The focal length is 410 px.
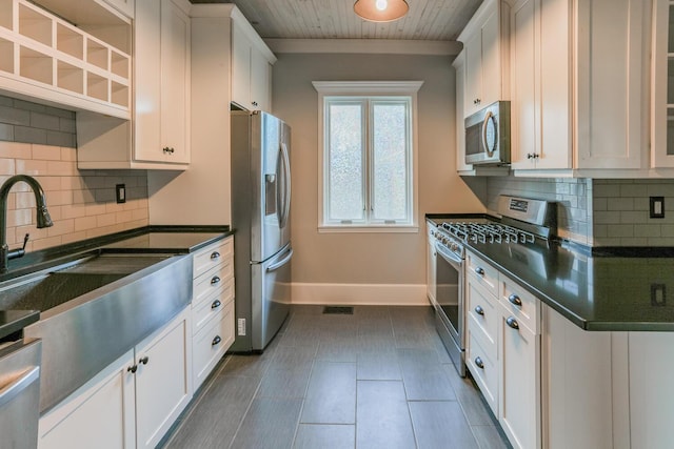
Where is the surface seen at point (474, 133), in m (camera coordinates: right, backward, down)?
(1.11, -3.31, -0.74)

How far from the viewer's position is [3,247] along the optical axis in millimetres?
1602

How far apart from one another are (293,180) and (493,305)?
2634 millimetres

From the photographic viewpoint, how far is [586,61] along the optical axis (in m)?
1.95

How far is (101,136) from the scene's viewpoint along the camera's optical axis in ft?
7.61

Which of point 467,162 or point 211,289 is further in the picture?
point 467,162

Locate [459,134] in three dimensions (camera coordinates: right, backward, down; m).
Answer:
(1.20, -4.04, -0.89)

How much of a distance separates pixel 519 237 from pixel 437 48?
2314 mm

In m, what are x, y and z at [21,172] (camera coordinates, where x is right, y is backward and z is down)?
(-1.48, -1.94, -0.24)

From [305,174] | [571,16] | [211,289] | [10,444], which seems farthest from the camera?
[305,174]

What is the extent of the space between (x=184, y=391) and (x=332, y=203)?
253 cm

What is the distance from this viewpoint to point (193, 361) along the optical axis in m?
2.35

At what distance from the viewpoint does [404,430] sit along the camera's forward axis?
2152 mm

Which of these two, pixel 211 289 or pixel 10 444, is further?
pixel 211 289

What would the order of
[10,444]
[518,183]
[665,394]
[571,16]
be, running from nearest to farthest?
[10,444]
[665,394]
[571,16]
[518,183]

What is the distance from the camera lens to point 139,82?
238 cm

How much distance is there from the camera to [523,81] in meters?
2.53

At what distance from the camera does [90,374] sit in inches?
53.4

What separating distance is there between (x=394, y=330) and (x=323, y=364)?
88cm

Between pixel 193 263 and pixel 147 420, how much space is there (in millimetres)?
838

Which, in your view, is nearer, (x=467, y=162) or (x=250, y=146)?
(x=250, y=146)

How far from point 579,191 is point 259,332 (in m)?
2.34

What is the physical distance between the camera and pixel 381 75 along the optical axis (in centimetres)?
421
